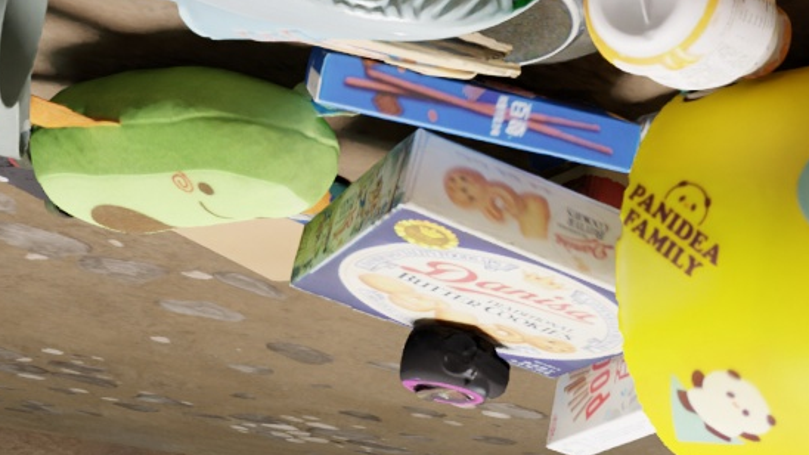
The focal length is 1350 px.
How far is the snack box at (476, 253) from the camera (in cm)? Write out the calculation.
Edges: (304, 227), (622, 339)
Physical size ≈ 18.7 cm
Size in pixels = √((622 − 304)² + (339 − 227)²) = 337 px
Distance = focal length × physical size ÷ size in pixels = 1350 × 18.7 ÷ 337 = 74.9 cm
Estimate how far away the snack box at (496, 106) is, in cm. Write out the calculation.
Edges: (305, 76), (638, 146)
Physical size ≈ 16.9 cm
Size in pixels = √((638 − 305)² + (146 − 76)²) = 340 px
Distance = focal length × physical size ÷ size in pixels = 1350 × 16.9 ÷ 340 = 67.1 cm
